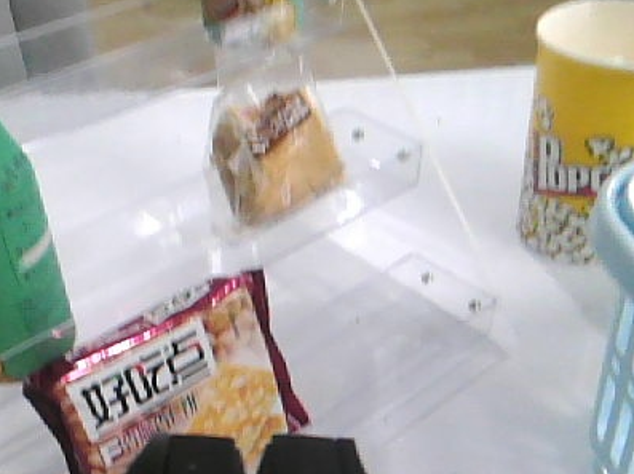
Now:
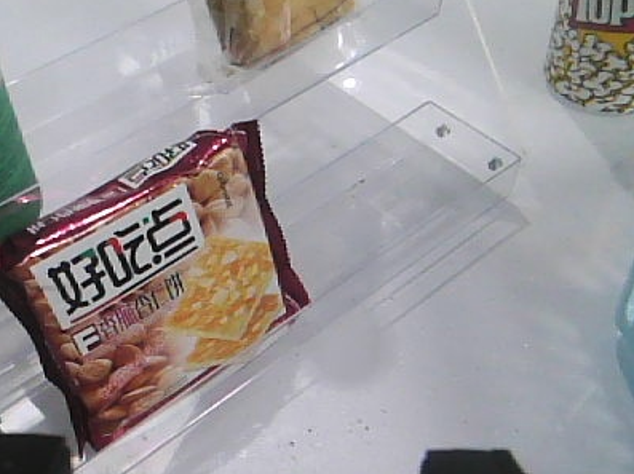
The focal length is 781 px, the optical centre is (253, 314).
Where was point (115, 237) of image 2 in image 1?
[140, 363]
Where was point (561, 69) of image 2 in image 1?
[530, 227]
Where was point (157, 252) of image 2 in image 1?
[175, 376]
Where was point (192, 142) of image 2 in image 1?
[207, 287]
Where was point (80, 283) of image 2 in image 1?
[108, 402]
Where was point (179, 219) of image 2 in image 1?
[195, 348]
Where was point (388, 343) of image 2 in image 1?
[384, 464]
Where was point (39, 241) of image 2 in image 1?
[74, 367]
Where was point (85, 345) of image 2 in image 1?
[109, 457]
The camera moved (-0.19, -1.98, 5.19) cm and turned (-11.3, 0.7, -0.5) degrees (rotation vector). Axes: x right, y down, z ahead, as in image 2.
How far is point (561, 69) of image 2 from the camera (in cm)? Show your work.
Match in image 1: (530, 227)
Lens distortion: small
Corrected for the turn = (530, 227) rotated by (11.3, -0.7, 0.5) degrees = (532, 69)
Parallax in x = 532 - 561 = -29 px
Pixels from centre = 532 - 253 = 279 px
Depth = (focal length * move right - pixels from centre * move ahead) / parallax = (781 * (-0.19) - 279 * 5.19) / (-29) = (-148.39 - 1448.01) / (-29) = -1596.4 / (-29) = 55.0 cm
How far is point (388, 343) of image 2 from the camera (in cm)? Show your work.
Match in image 1: (384, 464)
Lens distortion: small
Corrected for the turn = (384, 464) rotated by (11.3, -0.7, 0.5) degrees = (371, 309)
Parallax in y = 309 - 343 = -34 px
Pixels from centre = 309 - 314 = -5 px
Depth = (focal length * move down - pixels from centre * move ahead) / parallax = (781 * (-1.98) - (-5) * 5.19) / (-34) = (-1546.38 - (-25.95)) / (-34) = -1520.43 / (-34) = 44.7 cm
